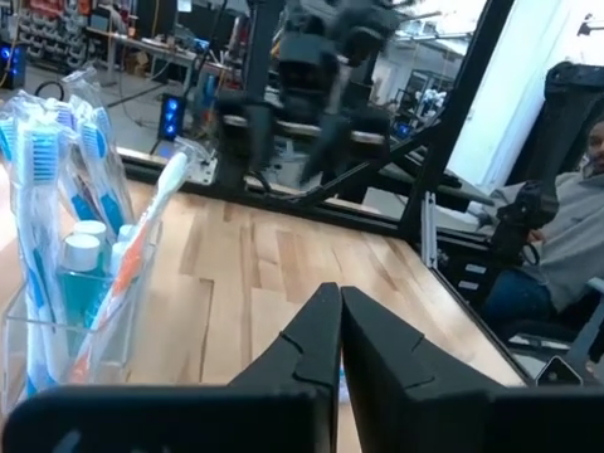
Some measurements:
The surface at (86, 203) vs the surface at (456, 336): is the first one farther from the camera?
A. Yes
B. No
B
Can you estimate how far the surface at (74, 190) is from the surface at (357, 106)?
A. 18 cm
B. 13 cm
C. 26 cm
C
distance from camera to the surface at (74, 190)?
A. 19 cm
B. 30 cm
B
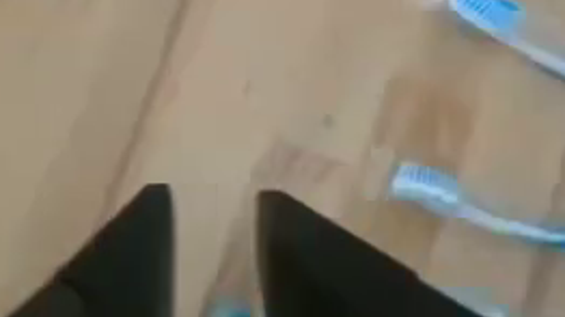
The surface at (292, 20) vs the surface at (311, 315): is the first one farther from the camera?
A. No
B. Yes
B
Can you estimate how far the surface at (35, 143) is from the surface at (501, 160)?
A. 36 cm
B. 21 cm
B
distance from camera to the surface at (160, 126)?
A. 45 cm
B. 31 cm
B
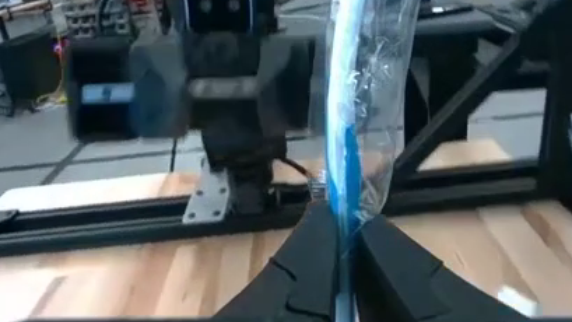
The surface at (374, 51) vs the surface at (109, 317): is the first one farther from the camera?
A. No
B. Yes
A
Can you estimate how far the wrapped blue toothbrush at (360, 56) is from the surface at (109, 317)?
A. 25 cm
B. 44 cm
B
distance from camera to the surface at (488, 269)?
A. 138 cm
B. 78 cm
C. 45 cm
C
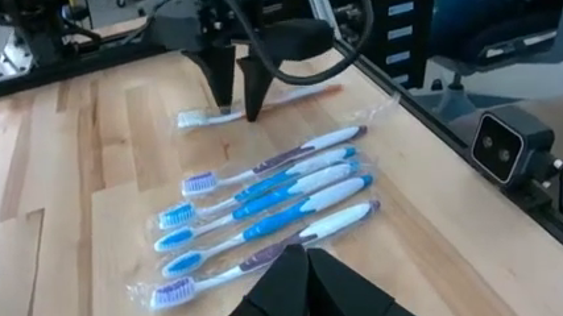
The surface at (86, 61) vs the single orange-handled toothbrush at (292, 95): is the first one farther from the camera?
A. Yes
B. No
A
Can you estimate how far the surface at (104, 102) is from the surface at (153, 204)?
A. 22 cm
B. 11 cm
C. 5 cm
A
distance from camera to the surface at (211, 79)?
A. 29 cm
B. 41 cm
B
